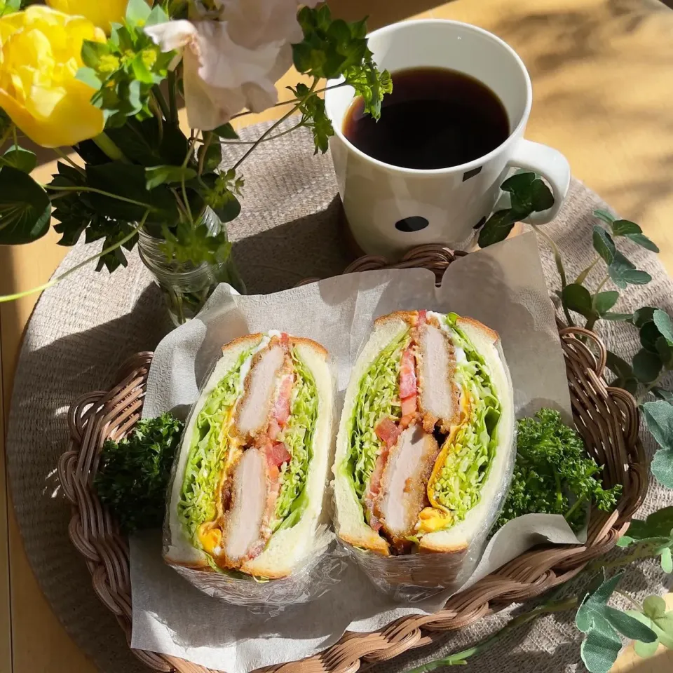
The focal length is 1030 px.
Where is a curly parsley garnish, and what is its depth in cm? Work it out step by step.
Position in the image: (554, 473)
Edge pixels: (524, 418), (582, 524)
Apparent span = sqrt((582 - 524)**2 + (524 - 418)**2) = 121 px
Physical span ~ 5.2 cm
Distance = focal length * physical span / apparent span = 1030 * 5.2 / 121 = 44.3 cm
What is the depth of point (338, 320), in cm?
50.3
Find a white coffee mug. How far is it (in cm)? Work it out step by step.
Position in the image: (438, 191)
Edge pixels: (390, 256), (491, 34)
Apparent span = sqrt((491 - 390)**2 + (256 - 34)**2) = 244 px
Physical span ~ 11.2 cm
Distance = focal length * physical span / apparent span = 1030 * 11.2 / 244 = 47.3 cm
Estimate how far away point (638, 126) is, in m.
0.57
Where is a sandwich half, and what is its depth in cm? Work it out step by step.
Position in the image: (423, 437)
Edge pixels: (402, 552), (446, 315)
Apparent span = sqrt((446 - 402)**2 + (552 - 315)**2) = 241 px
Physical span ~ 10.6 cm
Distance = focal length * physical span / apparent span = 1030 * 10.6 / 241 = 45.3 cm
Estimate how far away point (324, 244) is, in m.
0.55
